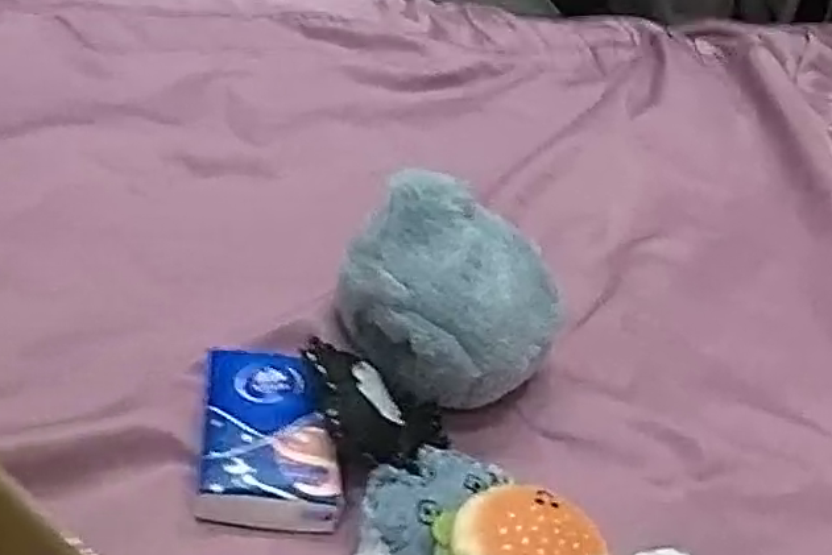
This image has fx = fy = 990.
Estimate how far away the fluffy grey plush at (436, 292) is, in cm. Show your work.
Real span ~ 8.9 cm
Endpoints: (361, 229), (531, 373)
Span in the image = sqrt((531 - 361)**2 + (373 - 229)**2) = 223 px
Distance = focal length * real span / span in the image = 990 * 8.9 / 223 = 39.5 cm
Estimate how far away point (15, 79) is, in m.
0.529
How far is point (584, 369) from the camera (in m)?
0.432
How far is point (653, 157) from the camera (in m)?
0.548
